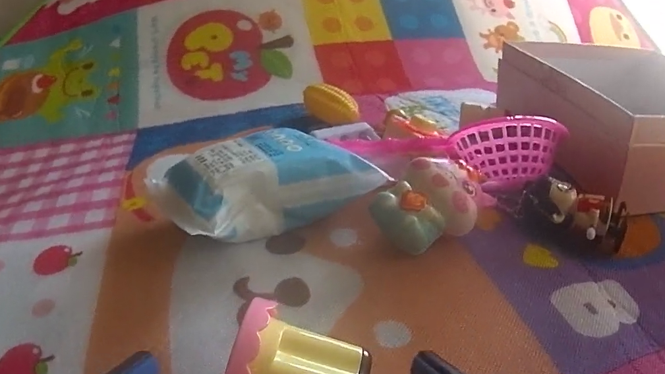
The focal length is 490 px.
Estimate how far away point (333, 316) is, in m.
0.228
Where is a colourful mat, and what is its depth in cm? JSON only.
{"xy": [30, 198], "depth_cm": 36.9}
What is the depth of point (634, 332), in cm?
18.9
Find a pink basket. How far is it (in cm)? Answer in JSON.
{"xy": [509, 146], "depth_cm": 26.8}
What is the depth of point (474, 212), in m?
0.252
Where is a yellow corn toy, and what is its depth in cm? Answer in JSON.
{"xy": [332, 101], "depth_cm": 41.2}
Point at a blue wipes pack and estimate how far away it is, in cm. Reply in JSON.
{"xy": [261, 185], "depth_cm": 26.4}
